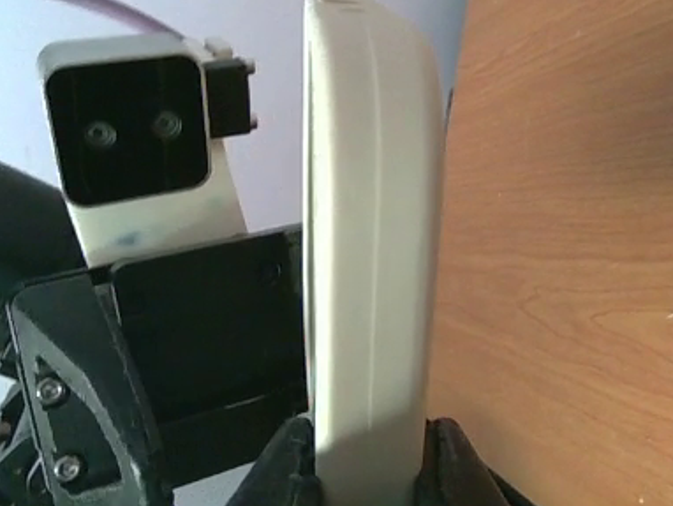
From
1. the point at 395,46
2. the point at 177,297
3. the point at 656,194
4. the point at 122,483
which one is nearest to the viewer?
the point at 395,46

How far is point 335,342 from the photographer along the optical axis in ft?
0.229

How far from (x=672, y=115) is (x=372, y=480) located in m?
0.342

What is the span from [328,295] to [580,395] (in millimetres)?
369

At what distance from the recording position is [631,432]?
13.87 inches

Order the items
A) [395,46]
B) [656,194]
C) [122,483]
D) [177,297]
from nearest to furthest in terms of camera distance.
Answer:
[395,46] < [122,483] < [177,297] < [656,194]

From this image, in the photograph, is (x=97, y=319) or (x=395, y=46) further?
(x=97, y=319)

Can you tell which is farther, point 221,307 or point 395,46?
point 221,307

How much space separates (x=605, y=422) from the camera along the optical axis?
0.375 meters

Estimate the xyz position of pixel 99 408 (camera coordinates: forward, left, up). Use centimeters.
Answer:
(14.5, 4.8, -3.2)

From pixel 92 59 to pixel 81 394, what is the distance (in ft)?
0.281

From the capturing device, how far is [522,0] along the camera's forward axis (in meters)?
0.544

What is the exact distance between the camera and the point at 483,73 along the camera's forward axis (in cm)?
59.9

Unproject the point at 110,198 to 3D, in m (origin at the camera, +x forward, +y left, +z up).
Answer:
(0.199, 0.065, 0.016)

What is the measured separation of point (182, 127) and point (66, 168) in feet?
0.109

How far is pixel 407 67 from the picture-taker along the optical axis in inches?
2.62

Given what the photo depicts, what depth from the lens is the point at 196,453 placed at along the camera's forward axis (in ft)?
0.680

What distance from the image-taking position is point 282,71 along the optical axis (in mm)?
705

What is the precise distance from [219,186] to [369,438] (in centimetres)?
15.1

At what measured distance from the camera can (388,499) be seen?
7.5cm

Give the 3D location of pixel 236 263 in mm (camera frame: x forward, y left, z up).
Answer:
(206, 29, -3)

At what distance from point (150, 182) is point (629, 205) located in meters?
0.281

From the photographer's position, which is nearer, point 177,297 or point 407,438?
point 407,438
